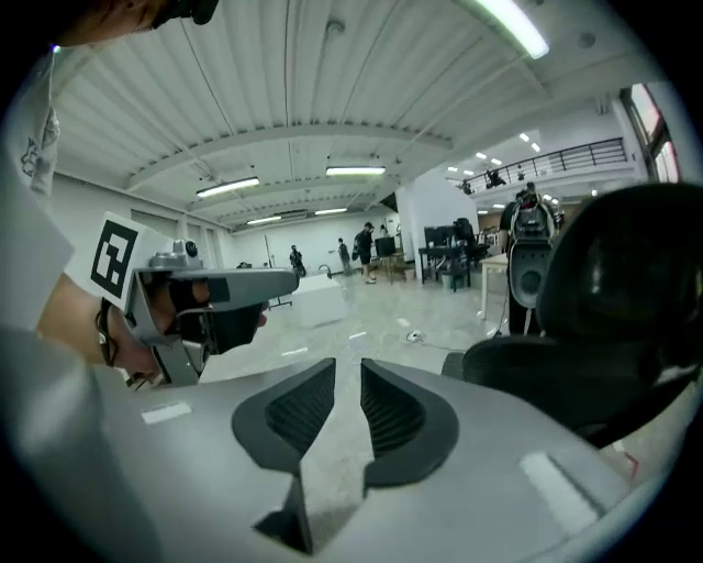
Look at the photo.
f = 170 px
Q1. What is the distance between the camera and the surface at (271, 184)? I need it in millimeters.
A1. That's 3510 millimeters.

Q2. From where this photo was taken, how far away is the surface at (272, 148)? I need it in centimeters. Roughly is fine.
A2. Approximately 218 centimeters.

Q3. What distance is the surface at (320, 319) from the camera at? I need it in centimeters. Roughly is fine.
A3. The surface at (320, 319) sits about 279 centimeters away.

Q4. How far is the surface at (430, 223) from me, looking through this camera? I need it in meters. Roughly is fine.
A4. The surface at (430, 223) sits about 4.37 meters away.

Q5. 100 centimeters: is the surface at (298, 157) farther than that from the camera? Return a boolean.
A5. True

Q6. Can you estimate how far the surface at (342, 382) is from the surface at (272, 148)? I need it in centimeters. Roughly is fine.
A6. Roughly 339 centimeters in a straight line.

